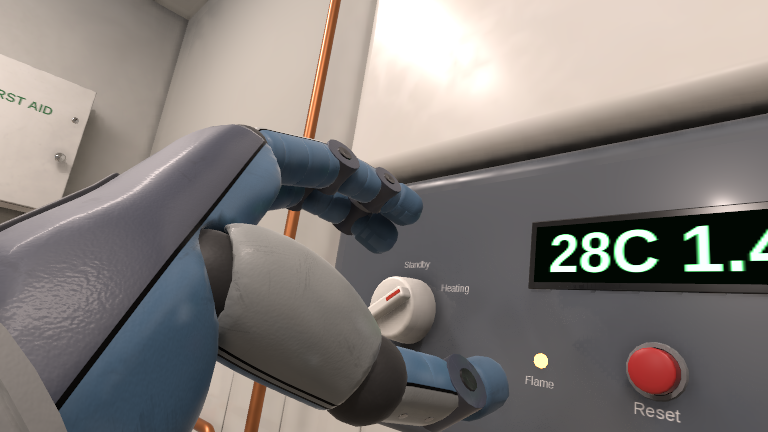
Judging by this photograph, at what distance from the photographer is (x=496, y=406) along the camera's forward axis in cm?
12.3

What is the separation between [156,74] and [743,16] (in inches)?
85.88

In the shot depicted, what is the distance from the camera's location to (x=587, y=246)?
201 mm

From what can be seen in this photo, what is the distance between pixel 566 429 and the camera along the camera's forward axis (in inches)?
7.39

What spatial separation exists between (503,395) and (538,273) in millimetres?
100

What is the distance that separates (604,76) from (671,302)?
104 millimetres

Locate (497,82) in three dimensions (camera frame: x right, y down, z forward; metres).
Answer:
(0.063, -0.074, 0.260)

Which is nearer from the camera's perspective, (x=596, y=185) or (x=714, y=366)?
(x=714, y=366)

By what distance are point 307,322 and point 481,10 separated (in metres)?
0.260

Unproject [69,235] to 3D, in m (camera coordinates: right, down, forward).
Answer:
(-0.042, 0.003, 0.063)

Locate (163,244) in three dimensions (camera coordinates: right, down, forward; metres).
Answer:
(-0.033, 0.004, 0.070)

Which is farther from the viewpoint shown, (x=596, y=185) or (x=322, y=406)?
(x=596, y=185)

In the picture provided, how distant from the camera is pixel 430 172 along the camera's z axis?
0.293 m

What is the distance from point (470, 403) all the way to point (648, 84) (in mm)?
162

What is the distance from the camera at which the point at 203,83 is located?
1.679 meters

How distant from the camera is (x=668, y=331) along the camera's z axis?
17.2cm

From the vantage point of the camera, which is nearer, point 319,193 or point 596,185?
point 319,193

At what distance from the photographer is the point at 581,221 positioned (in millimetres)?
206

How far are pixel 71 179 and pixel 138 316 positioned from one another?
203.0cm

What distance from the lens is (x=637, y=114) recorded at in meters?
0.202

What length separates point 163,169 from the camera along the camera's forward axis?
0.086 meters

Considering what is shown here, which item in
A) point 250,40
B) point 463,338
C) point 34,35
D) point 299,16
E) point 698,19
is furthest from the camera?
point 34,35

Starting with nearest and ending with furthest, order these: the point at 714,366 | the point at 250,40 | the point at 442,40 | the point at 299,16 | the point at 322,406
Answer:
the point at 322,406
the point at 714,366
the point at 442,40
the point at 299,16
the point at 250,40
